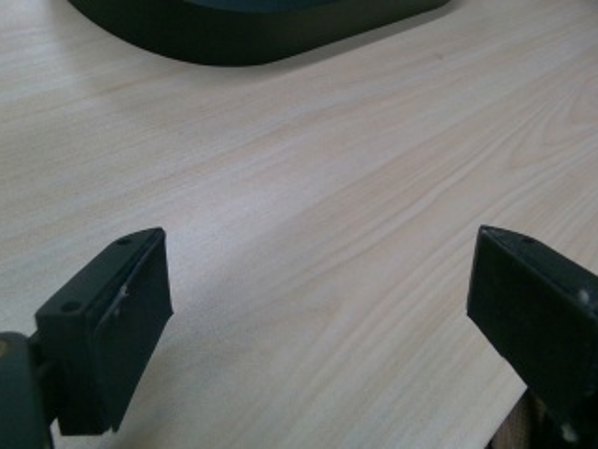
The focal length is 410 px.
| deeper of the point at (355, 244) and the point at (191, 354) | point at (355, 244) |
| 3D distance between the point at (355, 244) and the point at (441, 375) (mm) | 58 |
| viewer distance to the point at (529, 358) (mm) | 81 |
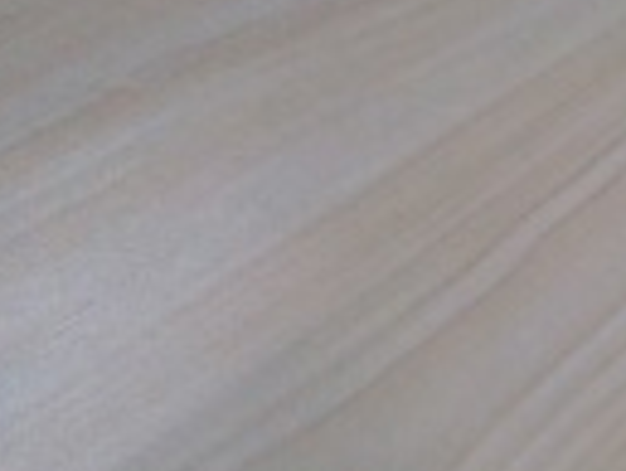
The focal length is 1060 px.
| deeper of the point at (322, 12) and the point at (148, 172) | point at (322, 12) |
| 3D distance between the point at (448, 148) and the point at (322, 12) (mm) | 37 |
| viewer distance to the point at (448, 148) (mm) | 200 |
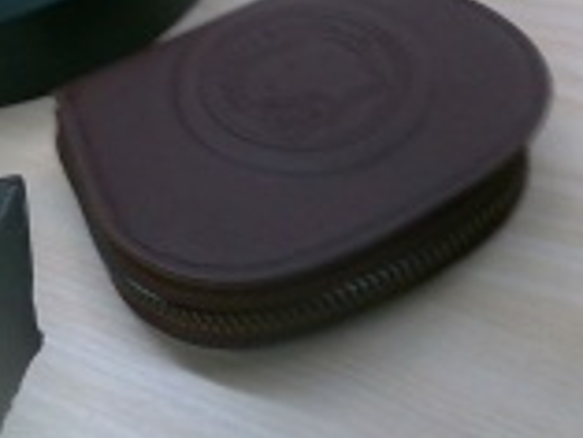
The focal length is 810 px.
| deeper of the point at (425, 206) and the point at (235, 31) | point at (235, 31) |
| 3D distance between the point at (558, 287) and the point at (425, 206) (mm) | 40 |
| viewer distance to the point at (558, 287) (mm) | 178 |
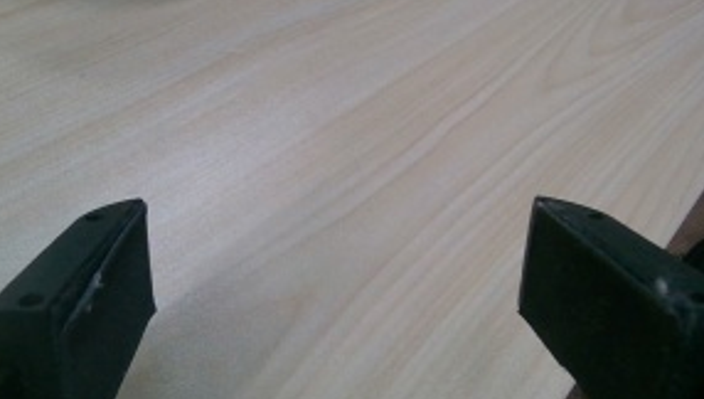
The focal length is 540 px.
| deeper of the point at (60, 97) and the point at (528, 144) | point at (528, 144) |
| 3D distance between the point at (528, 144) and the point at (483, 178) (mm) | 29 |
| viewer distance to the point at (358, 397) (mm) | 138 |
